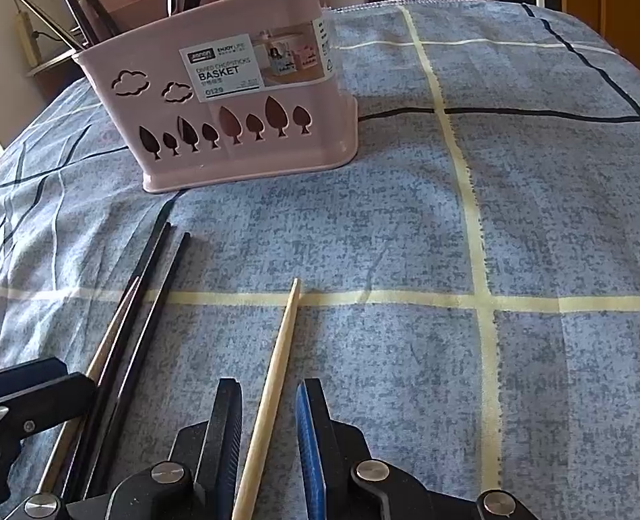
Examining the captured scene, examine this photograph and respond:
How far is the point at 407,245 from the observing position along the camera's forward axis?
0.599 feet

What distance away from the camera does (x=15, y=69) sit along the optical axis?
1.098 metres

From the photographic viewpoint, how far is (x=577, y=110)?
9.35 inches

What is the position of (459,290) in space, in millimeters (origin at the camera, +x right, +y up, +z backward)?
(56, -12, -161)

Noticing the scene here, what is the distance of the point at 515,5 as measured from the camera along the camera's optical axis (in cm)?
41.3

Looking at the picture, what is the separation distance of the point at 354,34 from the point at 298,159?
0.247 metres

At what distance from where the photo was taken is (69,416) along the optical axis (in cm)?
14.0

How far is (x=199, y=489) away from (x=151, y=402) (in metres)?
0.094

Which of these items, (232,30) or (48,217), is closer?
(232,30)

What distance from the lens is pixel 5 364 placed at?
179 millimetres

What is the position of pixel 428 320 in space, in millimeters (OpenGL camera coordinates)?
(42, -23, -154)

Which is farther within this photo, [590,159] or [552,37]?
[552,37]

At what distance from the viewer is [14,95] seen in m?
1.127

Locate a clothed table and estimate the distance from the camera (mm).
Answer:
(570,213), 176 mm

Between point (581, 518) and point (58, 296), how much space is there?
27.0 centimetres

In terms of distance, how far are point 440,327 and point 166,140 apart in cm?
19.5

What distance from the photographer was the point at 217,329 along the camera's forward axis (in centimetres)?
17.2
